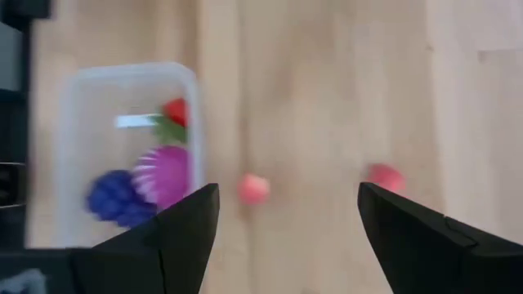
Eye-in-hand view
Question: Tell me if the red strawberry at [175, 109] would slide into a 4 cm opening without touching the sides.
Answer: Yes.

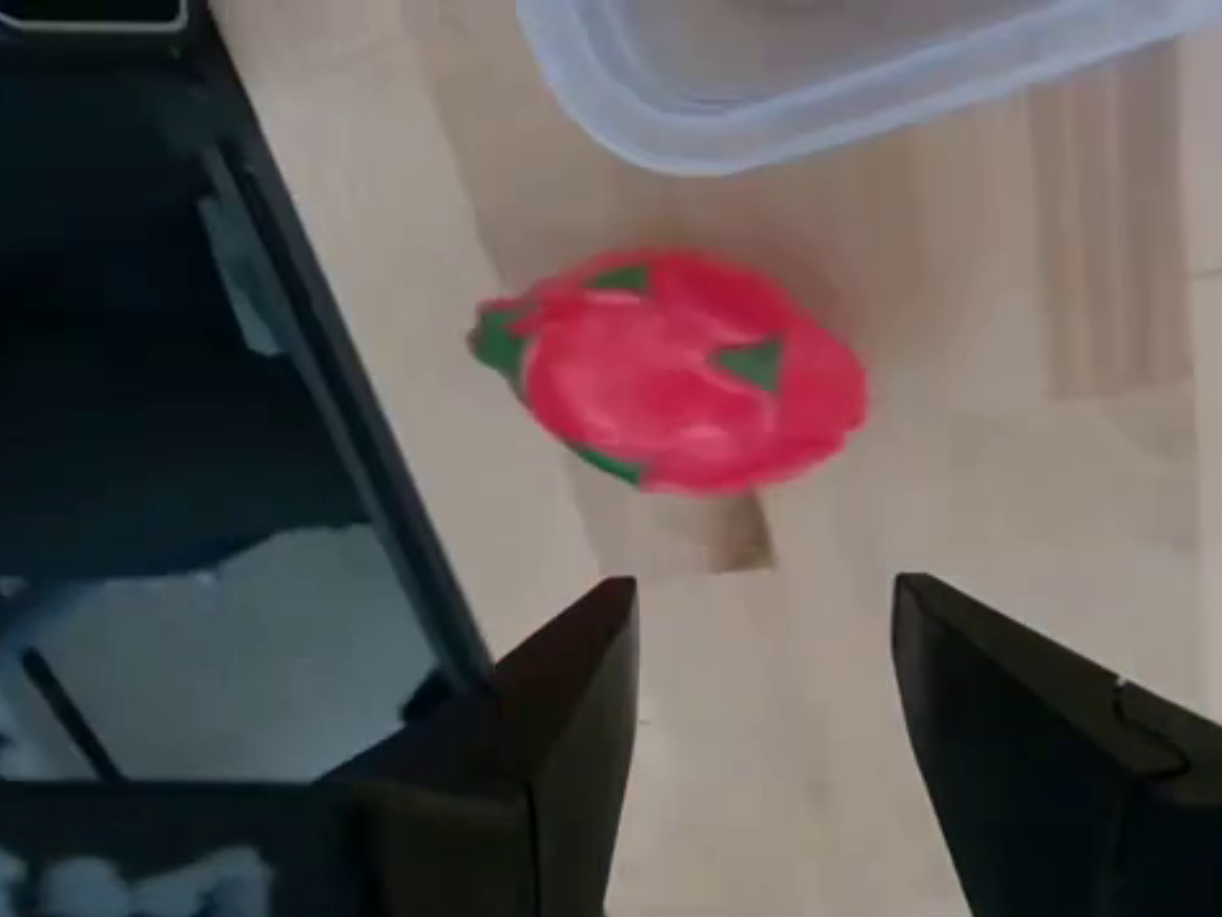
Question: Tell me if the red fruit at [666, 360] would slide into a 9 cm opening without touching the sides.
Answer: Yes.

